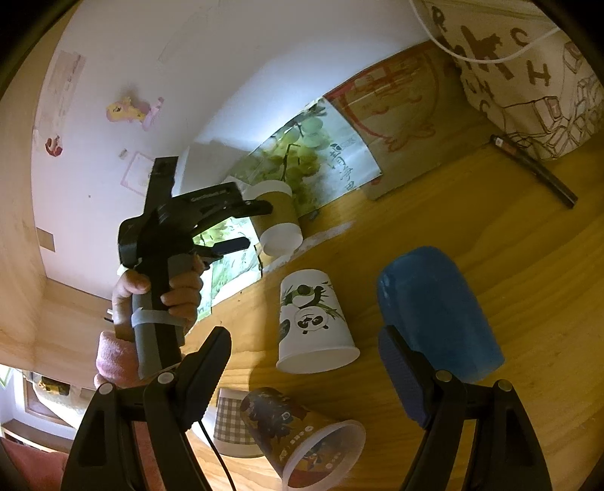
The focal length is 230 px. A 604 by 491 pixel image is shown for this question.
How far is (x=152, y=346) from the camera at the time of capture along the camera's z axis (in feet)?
0.49

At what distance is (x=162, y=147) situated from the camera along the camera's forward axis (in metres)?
0.22

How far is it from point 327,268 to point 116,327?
0.800ft

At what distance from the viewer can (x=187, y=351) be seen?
445 millimetres

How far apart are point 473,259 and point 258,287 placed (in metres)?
0.28

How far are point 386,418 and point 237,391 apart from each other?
170 millimetres

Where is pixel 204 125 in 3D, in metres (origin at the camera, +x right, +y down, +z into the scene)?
(-0.117, -0.164, 0.215)

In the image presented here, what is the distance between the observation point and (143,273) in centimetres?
17.1

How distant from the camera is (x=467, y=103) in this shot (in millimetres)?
185

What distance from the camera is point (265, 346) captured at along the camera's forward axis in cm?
29.4

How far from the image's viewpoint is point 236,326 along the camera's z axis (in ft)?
1.15

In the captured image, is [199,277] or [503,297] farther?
[199,277]

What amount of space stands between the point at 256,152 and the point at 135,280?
0.20 m

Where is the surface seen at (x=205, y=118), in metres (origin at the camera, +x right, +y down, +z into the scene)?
(-0.114, -0.168, 0.208)

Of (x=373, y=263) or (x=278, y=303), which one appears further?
(x=278, y=303)

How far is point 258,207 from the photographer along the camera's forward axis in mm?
249

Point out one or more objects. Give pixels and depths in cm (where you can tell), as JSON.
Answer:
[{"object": "cartoon-print cup", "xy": [302, 434], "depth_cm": 14.3}, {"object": "dark pen", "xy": [536, 174]}, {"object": "checked cup", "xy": [230, 423], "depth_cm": 21.4}, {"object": "upside-down blue cup", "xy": [434, 306], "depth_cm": 12.8}, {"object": "printed bag", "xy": [529, 76]}, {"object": "upside-down panda cup", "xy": [312, 321], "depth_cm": 18.4}]

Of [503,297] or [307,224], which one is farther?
[307,224]
